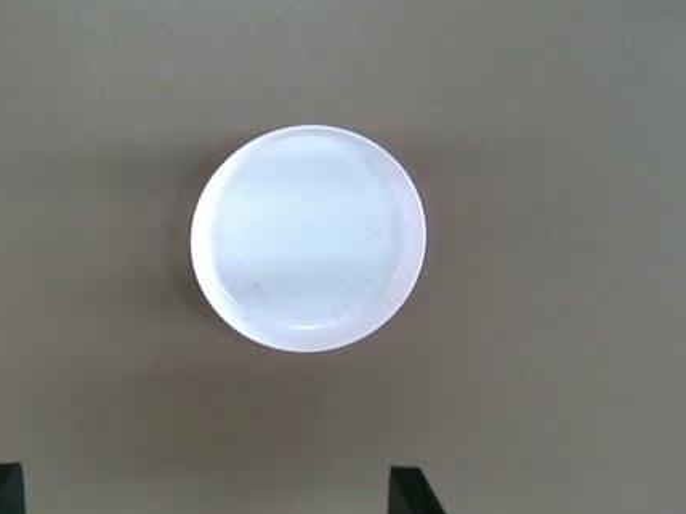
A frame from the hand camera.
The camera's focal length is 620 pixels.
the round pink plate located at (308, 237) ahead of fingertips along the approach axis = 13.6in
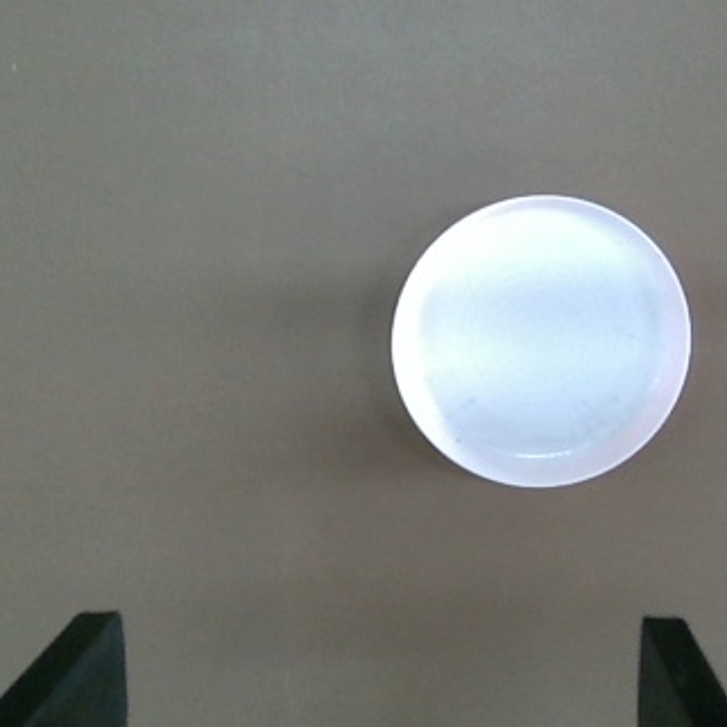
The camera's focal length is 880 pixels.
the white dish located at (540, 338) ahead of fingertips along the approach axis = 15.6in
